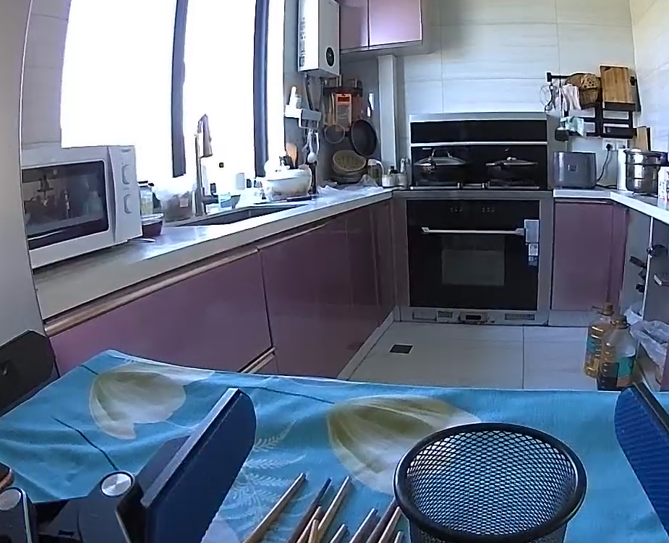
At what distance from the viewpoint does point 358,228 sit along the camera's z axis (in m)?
2.139

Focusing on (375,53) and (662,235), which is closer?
(662,235)

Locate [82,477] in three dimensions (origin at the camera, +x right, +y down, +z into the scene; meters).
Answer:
(-0.241, 0.181, 0.328)

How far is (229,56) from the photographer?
2.175 m

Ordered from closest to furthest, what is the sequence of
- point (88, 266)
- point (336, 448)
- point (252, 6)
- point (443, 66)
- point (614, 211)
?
point (336, 448), point (88, 266), point (614, 211), point (252, 6), point (443, 66)

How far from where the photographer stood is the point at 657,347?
4.226 feet

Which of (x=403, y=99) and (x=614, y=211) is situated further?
(x=403, y=99)

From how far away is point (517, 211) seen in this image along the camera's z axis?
2242mm

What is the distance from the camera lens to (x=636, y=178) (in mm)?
1742

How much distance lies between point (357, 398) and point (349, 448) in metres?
0.063

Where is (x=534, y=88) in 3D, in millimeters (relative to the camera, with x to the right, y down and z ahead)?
(1260, -1216, 2520)

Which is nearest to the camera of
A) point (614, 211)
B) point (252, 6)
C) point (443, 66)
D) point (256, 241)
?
point (256, 241)

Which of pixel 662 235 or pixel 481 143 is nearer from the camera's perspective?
pixel 662 235

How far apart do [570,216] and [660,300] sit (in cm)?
84.3

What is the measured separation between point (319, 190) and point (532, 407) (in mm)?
2386

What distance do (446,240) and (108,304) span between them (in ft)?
6.552

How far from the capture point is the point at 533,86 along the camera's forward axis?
2521 mm

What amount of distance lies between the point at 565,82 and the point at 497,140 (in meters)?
0.621

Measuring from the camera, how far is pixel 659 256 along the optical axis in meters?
1.381

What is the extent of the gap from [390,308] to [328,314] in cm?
93.8

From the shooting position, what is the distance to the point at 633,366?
1.485 metres

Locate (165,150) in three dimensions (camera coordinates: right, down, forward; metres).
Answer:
(-0.759, -0.512, 1.803)

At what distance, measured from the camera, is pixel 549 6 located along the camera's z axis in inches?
92.32
